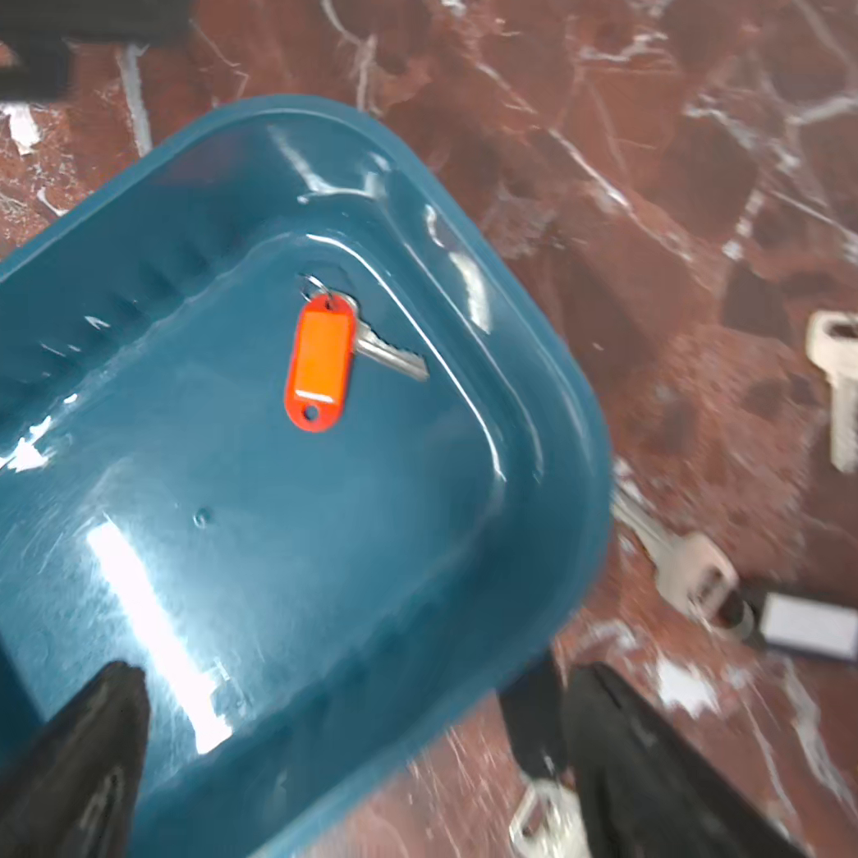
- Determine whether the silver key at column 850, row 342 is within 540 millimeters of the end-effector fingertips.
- Yes
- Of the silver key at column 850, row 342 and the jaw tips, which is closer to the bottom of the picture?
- The jaw tips
